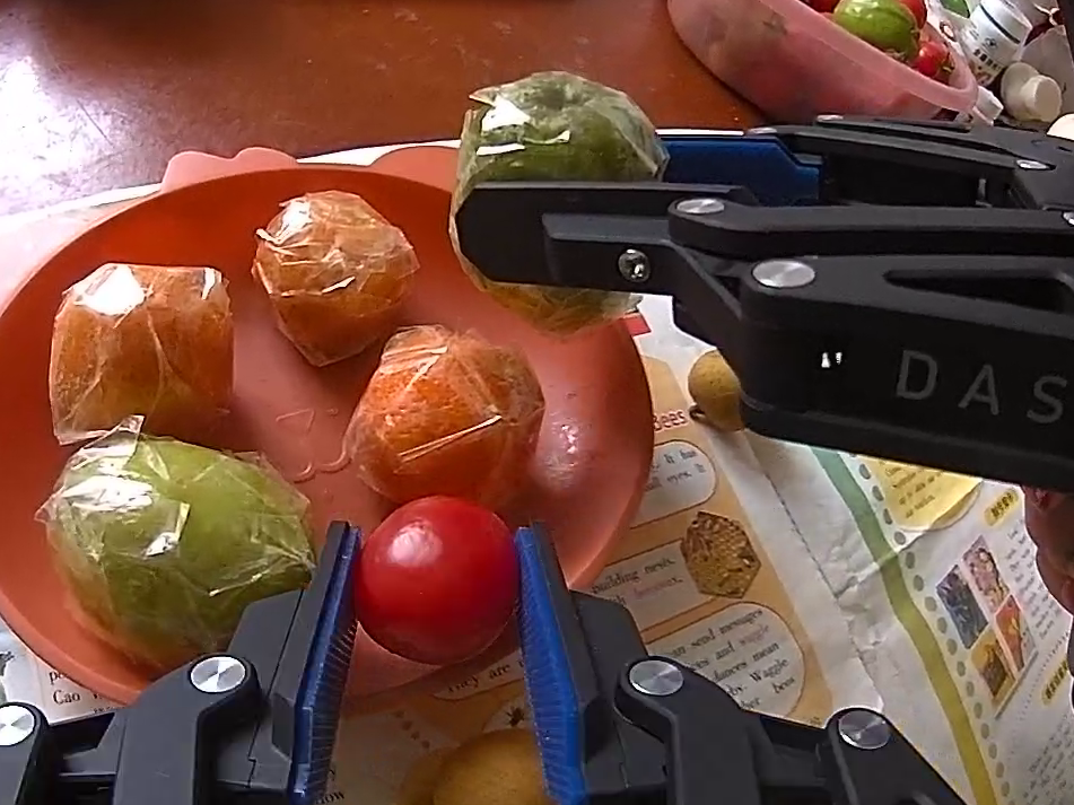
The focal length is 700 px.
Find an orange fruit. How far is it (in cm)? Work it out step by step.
Position in the image: (448, 416)
Edge pixels: (361, 397), (534, 446)
Apparent span = sqrt((534 - 361)^2 + (446 - 397)^2) = 180 px
True span: about 3.6 cm
Distance from the camera = focal length * true span / apparent span = 700 * 3.6 / 180 = 14.0 cm
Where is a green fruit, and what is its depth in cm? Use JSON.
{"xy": [875, 18], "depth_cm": 26.3}
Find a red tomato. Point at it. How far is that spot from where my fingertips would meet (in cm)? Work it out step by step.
Where the fingertips would meet: pixel (432, 564), depth: about 13.1 cm
Red tomato: pixel (436, 574), depth: about 10.8 cm
Ahead = object depth - fingertip depth = 10.8 - 13.1 = -2.3 cm
Right of the fingertips: about 0.1 cm
Down from the fingertips: about -0.4 cm
Distance = sqrt(ahead^2 + right^2 + down^2) = sqrt((-2.3)^2 + 0.1^2 + (-0.4)^2) = 2.3 cm
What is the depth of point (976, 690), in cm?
15.9
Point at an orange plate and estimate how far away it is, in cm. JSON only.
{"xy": [293, 410], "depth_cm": 16.6}
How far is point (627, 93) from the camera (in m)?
0.293
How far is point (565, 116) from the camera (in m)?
0.120
